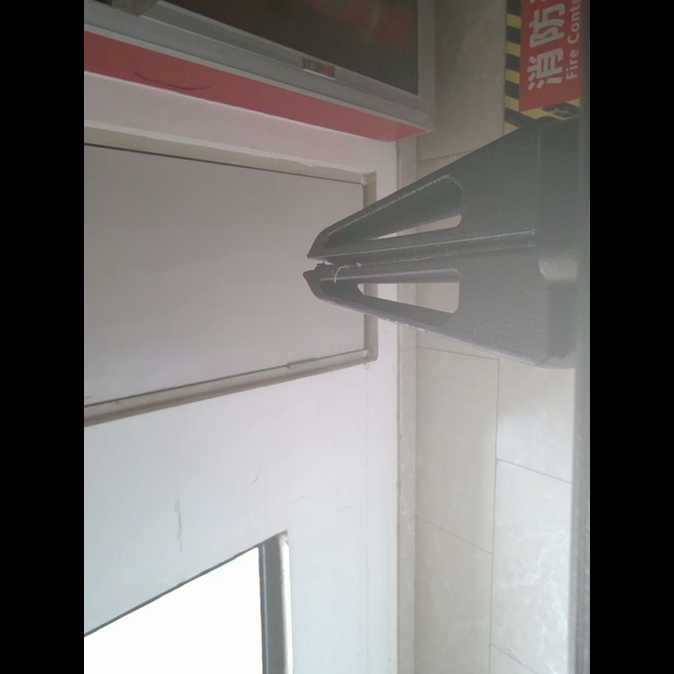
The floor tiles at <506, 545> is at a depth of 1402 mm.
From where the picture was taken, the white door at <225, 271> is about 1075 mm away.
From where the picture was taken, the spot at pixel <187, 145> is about 969 mm away.
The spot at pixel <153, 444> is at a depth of 984 mm.
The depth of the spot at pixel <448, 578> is 1584 mm.
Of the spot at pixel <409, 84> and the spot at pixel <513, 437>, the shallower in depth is the spot at pixel <409, 84>.
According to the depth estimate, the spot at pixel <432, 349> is 1488 mm from the camera.
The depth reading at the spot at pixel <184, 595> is 1166 mm.
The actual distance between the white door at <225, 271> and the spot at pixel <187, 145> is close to 288 mm.
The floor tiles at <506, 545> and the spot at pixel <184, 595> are 910 mm apart.
